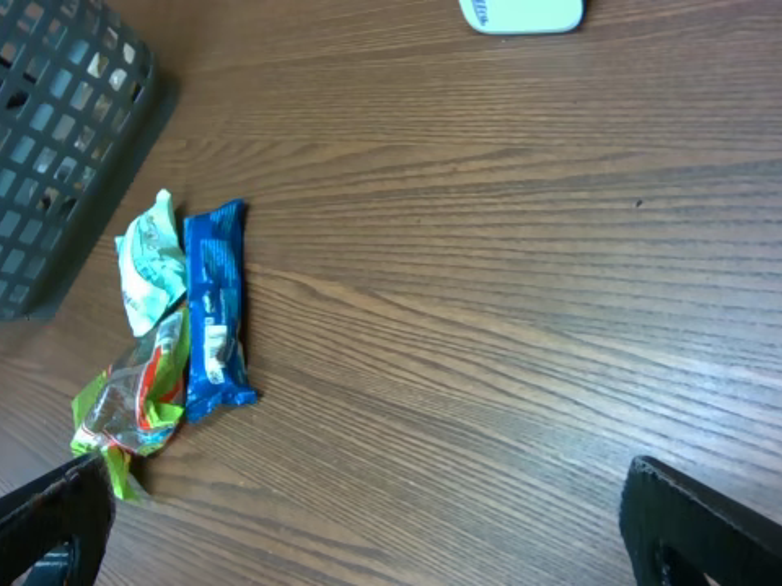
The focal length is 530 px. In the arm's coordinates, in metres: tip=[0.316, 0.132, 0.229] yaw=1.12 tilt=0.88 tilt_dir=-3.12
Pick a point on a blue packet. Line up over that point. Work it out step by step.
Blue packet: at (217, 381)
Going straight down, the gripper lands at: (570, 475)
Error right in the picture ≈ -0.244 m
Error up in the picture ≈ 0.066 m
Picture right, in the arm's axes = (cos(yaw), sin(yaw)) = (cos(1.12), sin(1.12)) = (0.436, 0.900)
Picture up, in the arm's axes = (-sin(yaw), cos(yaw)) = (-0.900, 0.436)
Move = error right × picture right + error up × picture up = -0.244 × (0.436, 0.900) + 0.066 × (-0.900, 0.436) = (-0.166, -0.191) m
Target = tip + move = (0.316, 0.132) + (-0.166, -0.191) = (0.150, -0.059) m
Distance to move = √((-0.166)² + (-0.191)²) = 0.253 m
Lined up before the move (within 0.02 m)? 0.253 ≥ 0.02, so no
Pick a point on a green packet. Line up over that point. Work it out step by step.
Green packet: at (127, 407)
Going straight down, the gripper lands at: (570, 475)
Error right in the picture ≈ -0.320 m
Error up in the picture ≈ 0.047 m
Picture right, in the arm's axes = (cos(yaw), sin(yaw)) = (cos(1.12), sin(1.12)) = (0.436, 0.900)
Picture up, in the arm's axes = (-sin(yaw), cos(yaw)) = (-0.900, 0.436)
Move = error right × picture right + error up × picture up = -0.320 × (0.436, 0.900) + 0.047 × (-0.900, 0.436) = (-0.182, -0.268) m
Target = tip + move = (0.316, 0.132) + (-0.182, -0.268) = (0.134, -0.136) m
Distance to move = √((-0.182)² + (-0.268)²) = 0.324 m
Lined up before the move (within 0.02 m)? 0.324 ≥ 0.02, so no
